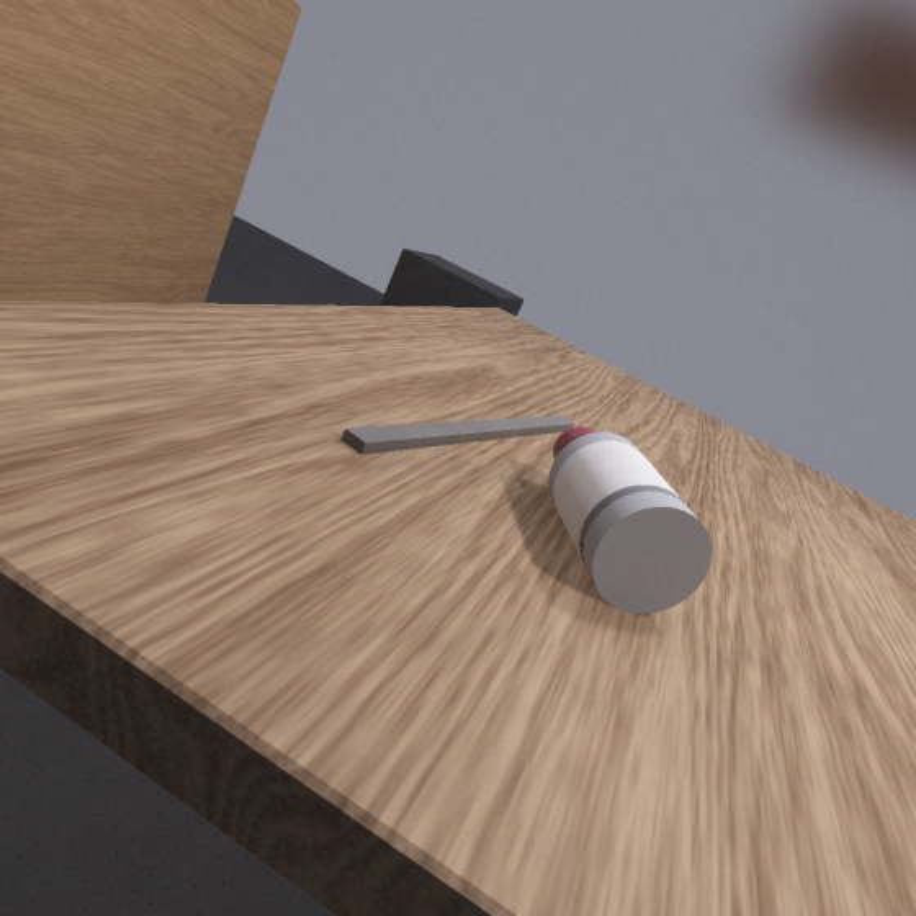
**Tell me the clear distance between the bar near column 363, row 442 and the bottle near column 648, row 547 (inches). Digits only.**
2

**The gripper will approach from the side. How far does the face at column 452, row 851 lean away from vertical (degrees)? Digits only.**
90

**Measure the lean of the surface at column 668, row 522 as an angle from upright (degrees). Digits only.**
0

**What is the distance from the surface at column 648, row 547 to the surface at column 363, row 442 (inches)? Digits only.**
5

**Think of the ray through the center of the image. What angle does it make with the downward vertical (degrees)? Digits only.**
72

